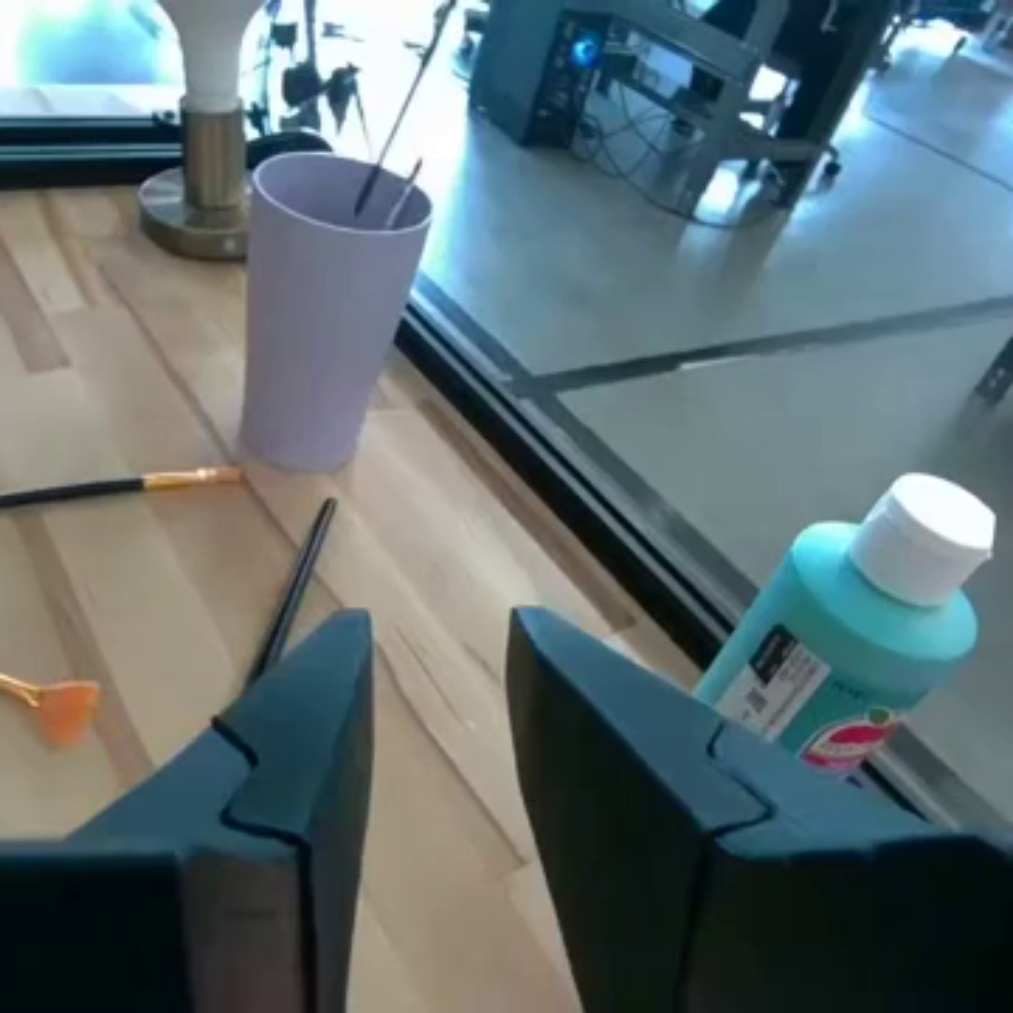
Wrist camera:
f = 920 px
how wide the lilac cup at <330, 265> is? 6.4 centimeters
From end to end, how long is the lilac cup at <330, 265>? 14.2 centimeters
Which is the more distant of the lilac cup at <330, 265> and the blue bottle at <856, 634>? the lilac cup
